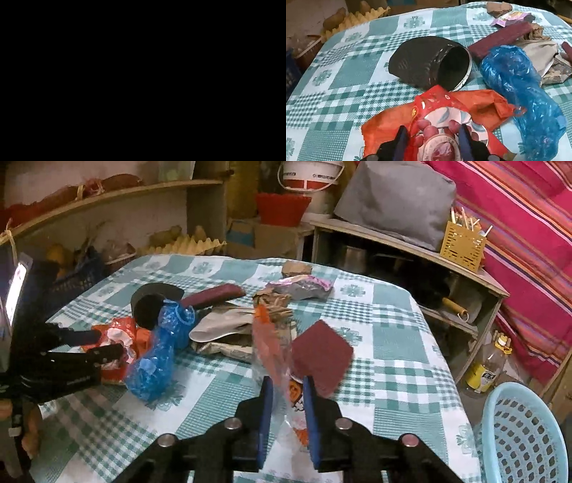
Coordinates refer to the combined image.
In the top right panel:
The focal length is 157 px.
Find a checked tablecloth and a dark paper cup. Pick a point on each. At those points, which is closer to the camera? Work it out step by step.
Checked tablecloth: at (336, 112), depth ≈ 17.7 cm
Dark paper cup: at (432, 62), depth ≈ 14.7 cm
Depths: 14.7 < 17.7
Answer: dark paper cup
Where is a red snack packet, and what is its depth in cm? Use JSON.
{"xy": [440, 145], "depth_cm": 10.2}
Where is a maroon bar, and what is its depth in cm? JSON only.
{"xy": [501, 38], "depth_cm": 16.2}
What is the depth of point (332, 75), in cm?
23.7
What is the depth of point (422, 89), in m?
0.187
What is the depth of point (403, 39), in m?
0.286
